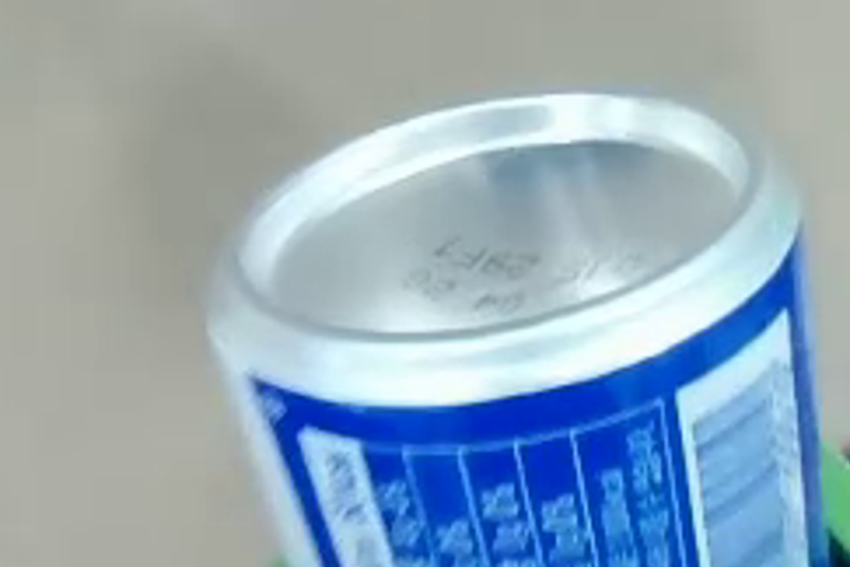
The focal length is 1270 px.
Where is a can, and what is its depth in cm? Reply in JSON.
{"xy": [547, 516], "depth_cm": 9.4}
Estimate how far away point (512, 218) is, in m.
0.107
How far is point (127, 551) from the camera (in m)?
0.333
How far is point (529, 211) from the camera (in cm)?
10.7
